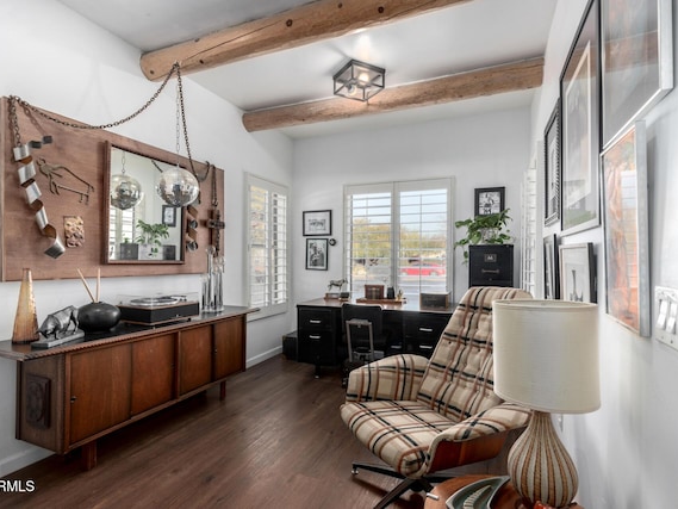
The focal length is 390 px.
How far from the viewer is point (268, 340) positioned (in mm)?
4800

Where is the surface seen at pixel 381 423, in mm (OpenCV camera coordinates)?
(216, 856, 1968)

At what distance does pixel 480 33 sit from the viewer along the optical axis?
297cm

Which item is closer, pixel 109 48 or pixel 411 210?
pixel 109 48

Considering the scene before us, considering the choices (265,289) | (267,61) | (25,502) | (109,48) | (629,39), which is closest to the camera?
(629,39)

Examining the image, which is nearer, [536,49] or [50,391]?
[50,391]

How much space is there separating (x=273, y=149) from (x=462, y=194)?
7.90ft

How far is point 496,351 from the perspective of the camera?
1158 millimetres

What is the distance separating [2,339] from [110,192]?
45.4 inches

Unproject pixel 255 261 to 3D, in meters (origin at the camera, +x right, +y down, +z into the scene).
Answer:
(-0.99, 0.08, 4.57)

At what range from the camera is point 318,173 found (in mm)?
5277

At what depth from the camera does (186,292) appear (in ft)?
11.8

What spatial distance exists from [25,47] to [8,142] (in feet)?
2.05

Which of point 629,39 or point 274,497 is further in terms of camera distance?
point 274,497

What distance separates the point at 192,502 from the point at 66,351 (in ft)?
3.44

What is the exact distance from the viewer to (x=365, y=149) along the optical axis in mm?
5031

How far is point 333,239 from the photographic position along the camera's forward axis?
515 cm

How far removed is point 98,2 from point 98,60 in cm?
38

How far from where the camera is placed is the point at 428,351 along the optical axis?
3.74 m

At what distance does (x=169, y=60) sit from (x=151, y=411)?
103 inches

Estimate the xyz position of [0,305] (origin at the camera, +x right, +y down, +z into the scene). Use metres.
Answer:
(-2.00, 0.30, 2.25)

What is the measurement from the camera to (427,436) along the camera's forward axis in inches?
72.8

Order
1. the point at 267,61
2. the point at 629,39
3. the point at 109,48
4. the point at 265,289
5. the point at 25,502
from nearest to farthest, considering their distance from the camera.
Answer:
the point at 629,39 < the point at 25,502 < the point at 109,48 < the point at 267,61 < the point at 265,289
